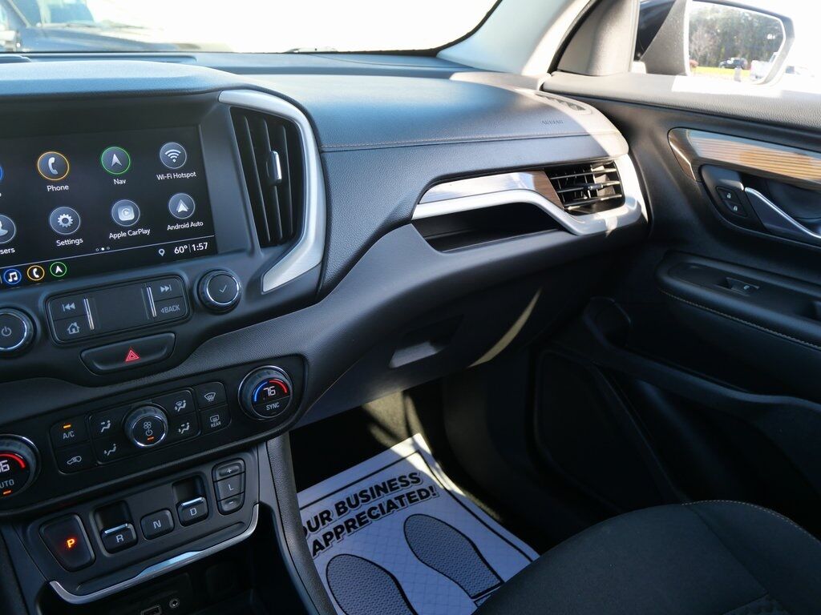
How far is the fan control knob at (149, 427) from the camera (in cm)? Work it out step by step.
Edge pixels: (124, 427), (168, 427)
Real size: about 3.5 cm
Apparent size = 168 - 124 = 44 px
Focal length: about 570 px
Depth = focal length * real size / apparent size = 570 * 3.5 / 44 = 45.3 cm
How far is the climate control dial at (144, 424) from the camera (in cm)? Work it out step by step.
Edge pixels: (124, 426), (168, 426)
Real size: about 3.5 cm
Apparent size = 168 - 124 = 44 px
Depth = focal length * real size / apparent size = 570 * 3.5 / 44 = 45.3 cm
